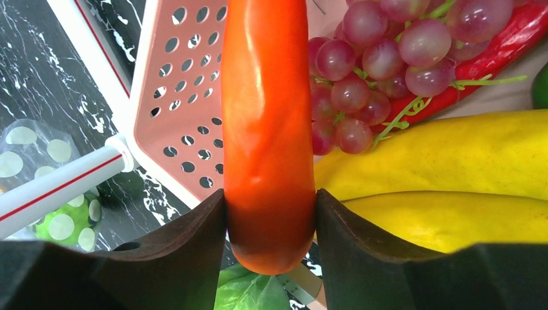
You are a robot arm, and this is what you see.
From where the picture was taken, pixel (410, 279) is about 4.7 centimetres away.
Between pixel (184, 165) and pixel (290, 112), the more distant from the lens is pixel (184, 165).
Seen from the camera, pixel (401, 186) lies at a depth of 15.0 centimetres.
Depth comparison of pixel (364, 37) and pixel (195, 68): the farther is pixel (195, 68).
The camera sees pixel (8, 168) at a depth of 29.9 centimetres.
